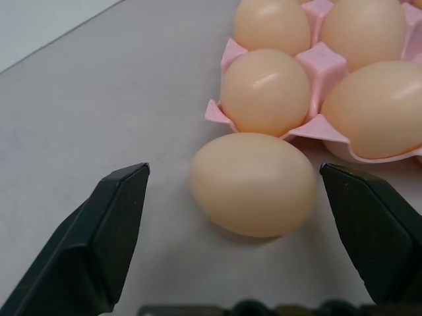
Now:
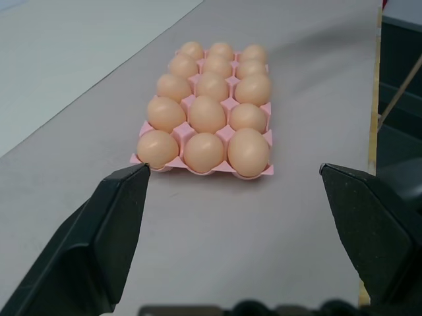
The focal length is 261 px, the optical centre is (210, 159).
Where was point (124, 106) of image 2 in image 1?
[177, 26]
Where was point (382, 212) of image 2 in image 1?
on the gripper
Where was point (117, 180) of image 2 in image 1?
on the gripper
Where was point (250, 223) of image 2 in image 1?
out of view
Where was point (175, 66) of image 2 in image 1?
out of view
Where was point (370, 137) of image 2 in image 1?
out of view
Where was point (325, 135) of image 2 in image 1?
out of view
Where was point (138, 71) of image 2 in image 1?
out of view
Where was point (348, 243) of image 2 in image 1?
on the gripper
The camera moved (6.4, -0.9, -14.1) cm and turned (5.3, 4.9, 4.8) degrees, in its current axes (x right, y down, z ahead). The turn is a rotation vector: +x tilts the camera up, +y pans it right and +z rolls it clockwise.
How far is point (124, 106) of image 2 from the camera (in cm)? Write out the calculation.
In image 1: (177, 26)
Lens distortion: small
Corrected for the turn = (177, 26) rotated by (-5.3, -4.9, -4.8) degrees = (146, 57)
Disparity in y = 57 - 106 = -49 px
Pixels from centre = 57 - 159 = -102 px
Depth = (focal length · move down - pixels from centre · move ahead) / disparity = (261 · (-0.9) - (-102) · (-14.1)) / (-49) = (-234.9 - 1438.2) / (-49) = -1673.1 / (-49) = 34.1 cm
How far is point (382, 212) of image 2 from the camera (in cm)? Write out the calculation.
In image 1: it moves with the camera, so can't triangulate
Estimated depth ≈ 6.9 cm
